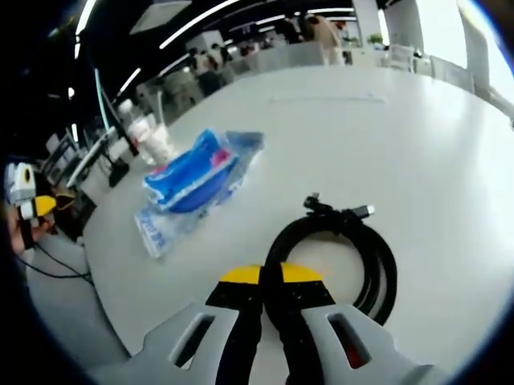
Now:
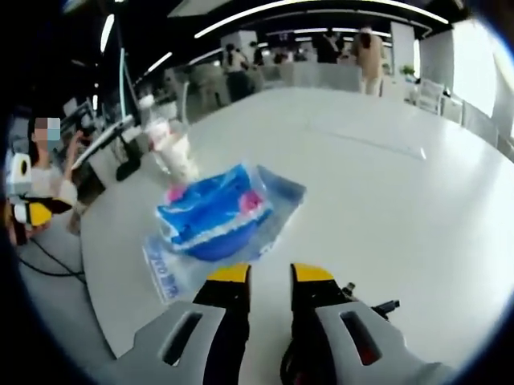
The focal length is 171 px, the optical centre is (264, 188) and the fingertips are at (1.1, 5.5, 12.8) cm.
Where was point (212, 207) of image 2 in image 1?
[189, 168]
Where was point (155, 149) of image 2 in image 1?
[139, 143]
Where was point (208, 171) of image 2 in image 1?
[186, 149]
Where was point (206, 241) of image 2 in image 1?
[186, 194]
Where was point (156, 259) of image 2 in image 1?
[146, 222]
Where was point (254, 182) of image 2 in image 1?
[221, 142]
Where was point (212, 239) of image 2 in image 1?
[191, 192]
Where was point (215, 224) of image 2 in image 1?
[192, 181]
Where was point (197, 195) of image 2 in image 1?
[176, 164]
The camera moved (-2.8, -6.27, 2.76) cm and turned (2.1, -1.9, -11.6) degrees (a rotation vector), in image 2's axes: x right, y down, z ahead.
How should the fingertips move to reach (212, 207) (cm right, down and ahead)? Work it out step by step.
Same point in image 1: (189, 168)
Lens distortion: too large to triangulate
Depth by eye ≈ 19.5 cm
Right of the camera ≈ -6.1 cm
Down from the camera ≈ 2.2 cm
Offset = (right, down, depth) − fingertips = (-6.1, 2.2, 19.5) − (1.1, 5.5, 12.8) = (-7.2, -3.3, 6.7) cm
Is that point where the fingertips would close? no
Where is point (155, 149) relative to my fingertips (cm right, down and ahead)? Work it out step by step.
Same point in image 1: (139, 143)
Lens distortion: too large to triangulate
Depth by eye ≈ 24.9 cm
Right of the camera ≈ -19.0 cm
Down from the camera ≈ -6.8 cm
Offset = (right, down, depth) − fingertips = (-19.0, -6.8, 24.9) − (1.1, 5.5, 12.8) = (-20.1, -12.3, 12.1) cm
Is that point where the fingertips would close? no
